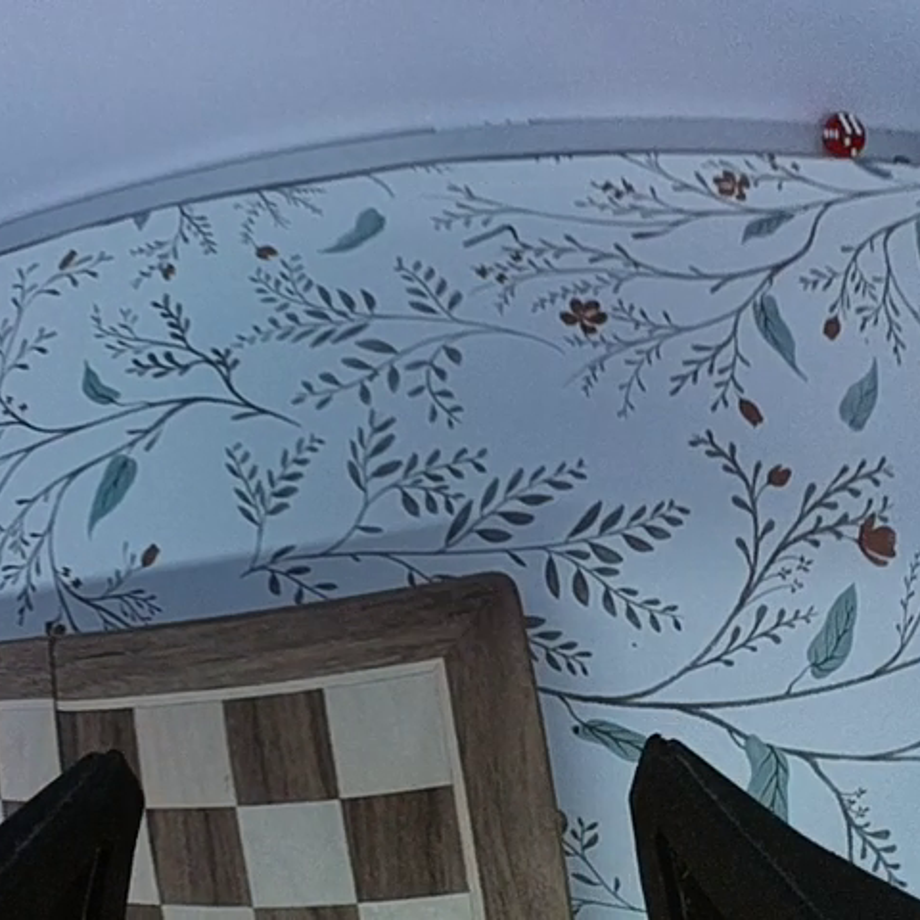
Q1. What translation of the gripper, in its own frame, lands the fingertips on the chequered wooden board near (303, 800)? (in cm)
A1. 2 centimeters left / 6 centimeters down / 4 centimeters forward

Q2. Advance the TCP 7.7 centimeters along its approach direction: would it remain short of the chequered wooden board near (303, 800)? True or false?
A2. false

